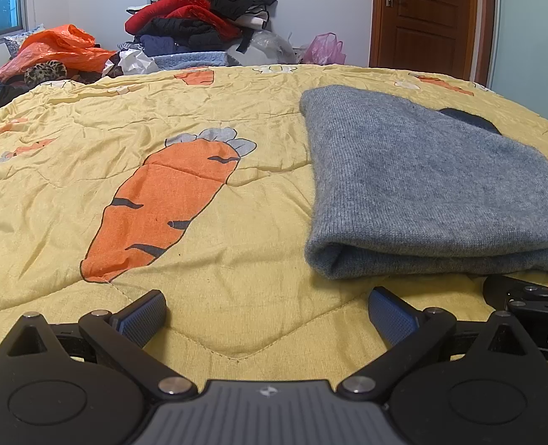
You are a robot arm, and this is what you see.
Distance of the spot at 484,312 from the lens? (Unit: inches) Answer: roughly 5.4 inches
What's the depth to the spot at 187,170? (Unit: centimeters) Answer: roughly 26.0 centimeters
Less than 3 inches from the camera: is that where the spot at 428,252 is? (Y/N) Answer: N
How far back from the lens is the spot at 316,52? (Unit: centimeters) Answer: roughly 194.0 centimeters
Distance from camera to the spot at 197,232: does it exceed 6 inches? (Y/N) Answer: Y
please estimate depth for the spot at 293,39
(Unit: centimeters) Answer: roughly 215.5 centimeters
